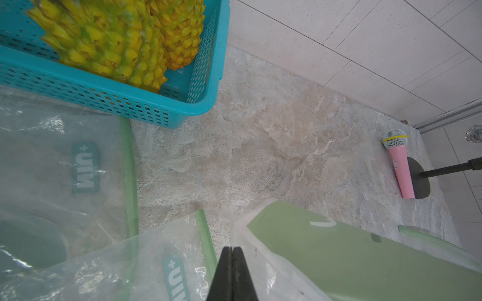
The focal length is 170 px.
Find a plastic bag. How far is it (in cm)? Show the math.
Position in the image: (67, 182)
Edges: (68, 113), (68, 258)
Span in pixels = 258 − 113 = 145 px
Actual span ≈ 16.3 cm
Distance = focal length × actual span / span in pixels = 170 × 16.3 / 145 = 19.1 cm
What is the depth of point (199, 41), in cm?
27.6
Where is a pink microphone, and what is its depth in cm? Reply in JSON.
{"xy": [395, 140], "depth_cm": 45.4}
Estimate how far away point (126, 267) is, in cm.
18.8
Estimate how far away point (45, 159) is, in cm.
19.6
